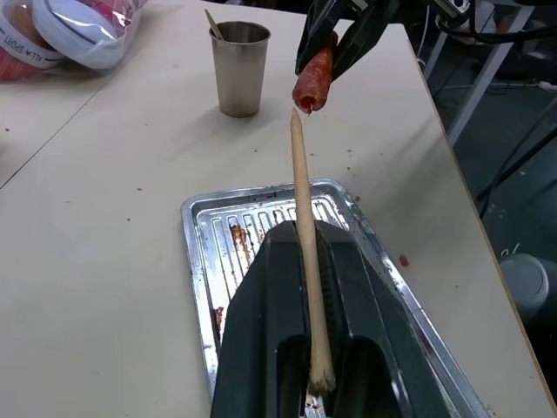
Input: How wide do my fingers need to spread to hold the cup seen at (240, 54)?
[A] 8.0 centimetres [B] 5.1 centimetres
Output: [B]
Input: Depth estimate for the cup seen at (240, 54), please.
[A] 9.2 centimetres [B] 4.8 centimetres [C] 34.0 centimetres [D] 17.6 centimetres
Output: [C]
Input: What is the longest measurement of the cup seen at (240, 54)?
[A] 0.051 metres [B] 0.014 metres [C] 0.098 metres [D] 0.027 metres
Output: [C]
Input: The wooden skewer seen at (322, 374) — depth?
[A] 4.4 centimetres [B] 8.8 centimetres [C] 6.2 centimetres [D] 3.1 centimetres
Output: [C]
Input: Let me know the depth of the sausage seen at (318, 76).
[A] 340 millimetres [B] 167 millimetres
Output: [B]
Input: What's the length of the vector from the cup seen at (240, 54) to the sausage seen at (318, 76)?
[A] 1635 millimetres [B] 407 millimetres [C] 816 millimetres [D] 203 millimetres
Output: [D]
